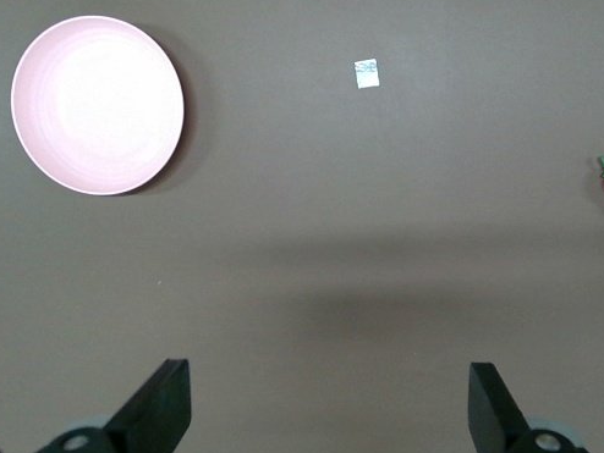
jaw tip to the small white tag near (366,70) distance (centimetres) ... 42
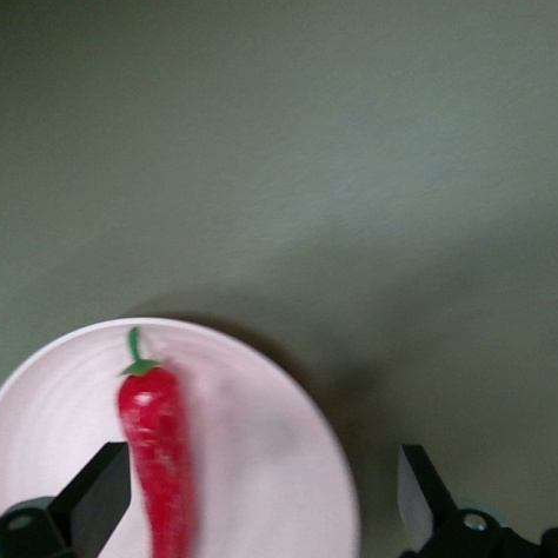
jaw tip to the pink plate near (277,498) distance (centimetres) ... 9
